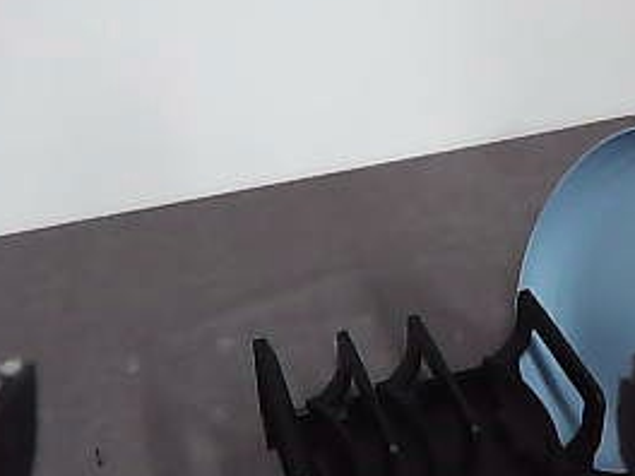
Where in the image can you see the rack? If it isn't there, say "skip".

(446, 441)

